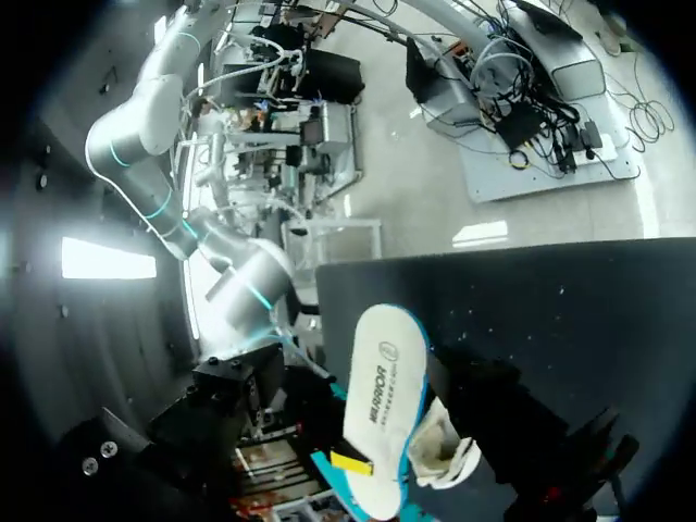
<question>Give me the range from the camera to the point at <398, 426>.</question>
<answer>Around 12.4 centimetres</answer>
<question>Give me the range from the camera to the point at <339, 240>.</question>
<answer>Around 216.7 centimetres</answer>
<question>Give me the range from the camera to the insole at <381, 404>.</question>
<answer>Around 14.0 centimetres</answer>
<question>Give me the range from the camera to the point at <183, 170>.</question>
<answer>Around 359.8 centimetres</answer>
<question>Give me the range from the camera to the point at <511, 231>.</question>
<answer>Around 80.9 centimetres</answer>
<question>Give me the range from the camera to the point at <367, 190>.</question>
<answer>Around 175.1 centimetres</answer>
